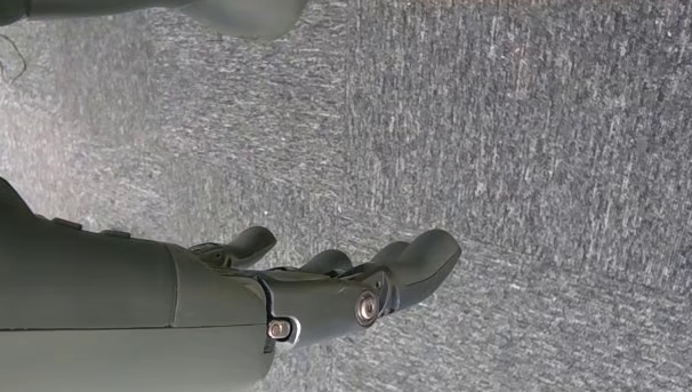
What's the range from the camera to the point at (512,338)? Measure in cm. Roughly 67.2cm from the viewpoint.
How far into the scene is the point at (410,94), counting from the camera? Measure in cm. Roughly 65.0cm.
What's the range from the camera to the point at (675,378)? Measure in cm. It's roughly 57.1cm from the lens.
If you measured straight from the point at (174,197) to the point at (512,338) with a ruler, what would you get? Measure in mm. Just about 708mm.
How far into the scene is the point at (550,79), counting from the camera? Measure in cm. 55.2cm.
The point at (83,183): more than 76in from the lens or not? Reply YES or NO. NO
